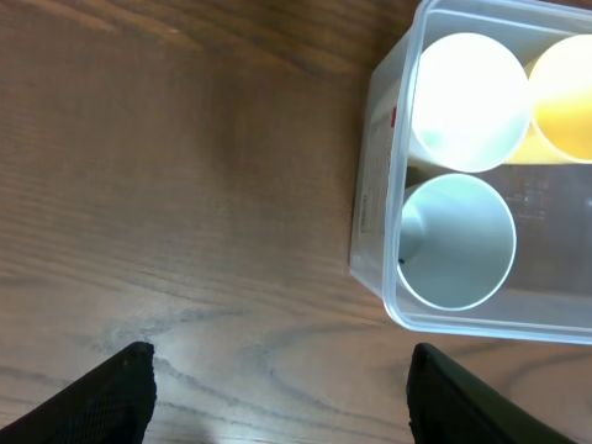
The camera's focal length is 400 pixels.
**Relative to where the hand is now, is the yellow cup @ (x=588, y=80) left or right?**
right

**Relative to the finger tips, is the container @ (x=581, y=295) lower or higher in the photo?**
higher

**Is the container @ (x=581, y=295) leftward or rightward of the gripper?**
right

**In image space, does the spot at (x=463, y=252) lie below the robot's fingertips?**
no

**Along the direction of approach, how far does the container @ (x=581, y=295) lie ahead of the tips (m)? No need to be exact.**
~0.21 m

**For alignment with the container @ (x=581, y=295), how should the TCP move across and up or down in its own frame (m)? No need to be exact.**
0.26 m to the right, then 0.13 m down

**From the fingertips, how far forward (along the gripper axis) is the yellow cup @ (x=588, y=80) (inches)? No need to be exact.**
~8 in

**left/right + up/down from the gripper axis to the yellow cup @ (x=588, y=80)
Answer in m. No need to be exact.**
0.20 m to the right, then 0.04 m up

